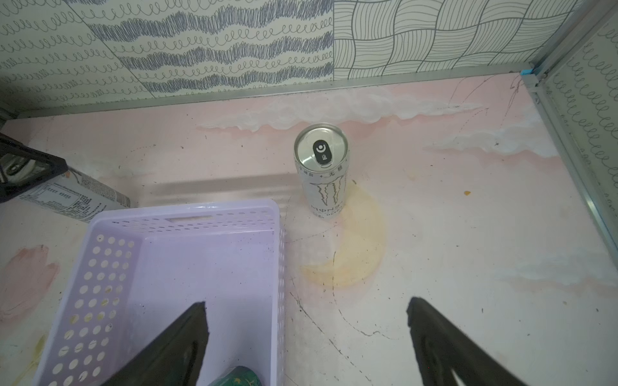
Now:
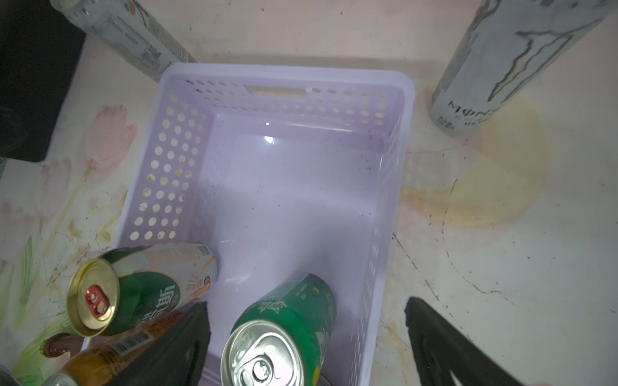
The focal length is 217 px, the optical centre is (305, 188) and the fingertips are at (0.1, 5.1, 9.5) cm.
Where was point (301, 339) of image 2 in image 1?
out of view
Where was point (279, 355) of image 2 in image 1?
out of view
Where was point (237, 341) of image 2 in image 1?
out of view
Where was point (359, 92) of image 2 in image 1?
[249, 212]
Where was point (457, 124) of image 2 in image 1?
[323, 215]
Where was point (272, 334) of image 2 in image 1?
out of view
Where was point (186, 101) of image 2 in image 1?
[113, 237]
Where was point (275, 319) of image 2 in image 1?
out of view
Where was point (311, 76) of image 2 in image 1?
[213, 208]
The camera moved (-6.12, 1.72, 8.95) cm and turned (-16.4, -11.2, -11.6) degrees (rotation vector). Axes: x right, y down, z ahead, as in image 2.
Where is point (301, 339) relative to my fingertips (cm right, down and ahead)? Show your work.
Match in image 1: out of view, so can't triangulate
Depth ≈ 13.3 cm
Right of the camera ≈ -0.3 cm
Down from the camera ≈ 8.6 cm
From the fingertips = (right, down, depth) − fingertips = (-0.3, 8.6, 13.3) − (0.1, 5.1, 9.5) = (-0.4, 3.5, 3.8) cm
Between the fingers? no
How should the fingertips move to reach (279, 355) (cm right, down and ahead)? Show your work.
Match in image 1: out of view, so can't triangulate
Depth ≈ 13.0 cm
Right of the camera ≈ -1.6 cm
Down from the camera ≈ 9.3 cm
From the fingertips = (right, down, depth) − fingertips = (-1.6, 9.3, 13.0) − (0.1, 5.1, 9.5) = (-1.7, 4.2, 3.5) cm
Between the fingers? no
